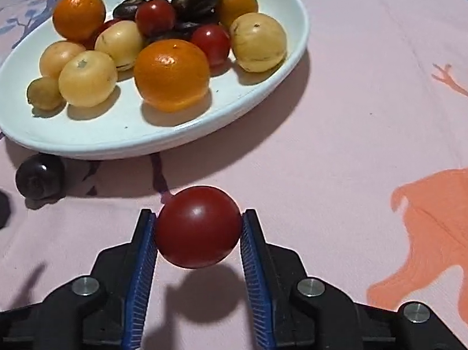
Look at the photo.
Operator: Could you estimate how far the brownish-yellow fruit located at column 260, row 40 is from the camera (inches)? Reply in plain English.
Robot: The depth of the brownish-yellow fruit located at column 260, row 40 is 8.6 in.
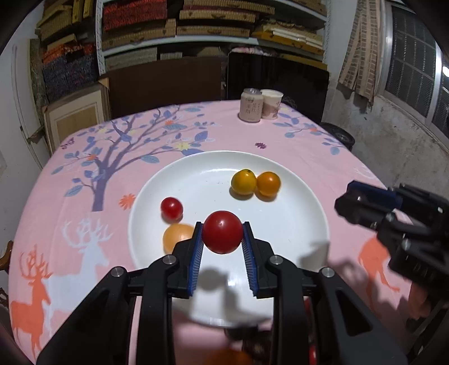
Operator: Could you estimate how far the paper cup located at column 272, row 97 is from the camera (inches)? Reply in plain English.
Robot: The depth of the paper cup located at column 272, row 97 is 17.2 in.
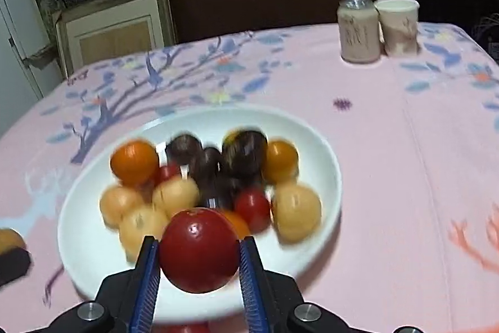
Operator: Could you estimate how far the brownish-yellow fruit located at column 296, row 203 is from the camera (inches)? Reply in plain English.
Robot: The depth of the brownish-yellow fruit located at column 296, row 203 is 9.5 in.
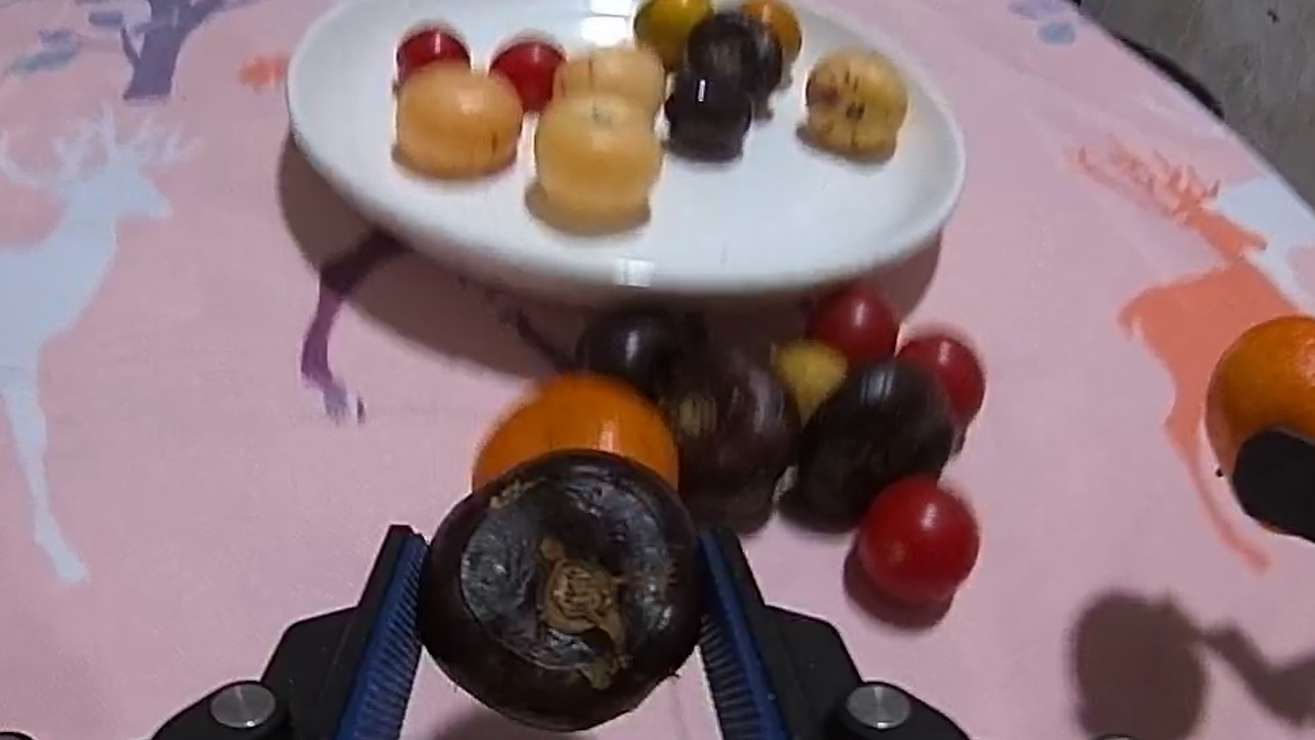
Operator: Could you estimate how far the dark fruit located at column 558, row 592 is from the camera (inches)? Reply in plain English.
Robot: The depth of the dark fruit located at column 558, row 592 is 4.2 in.
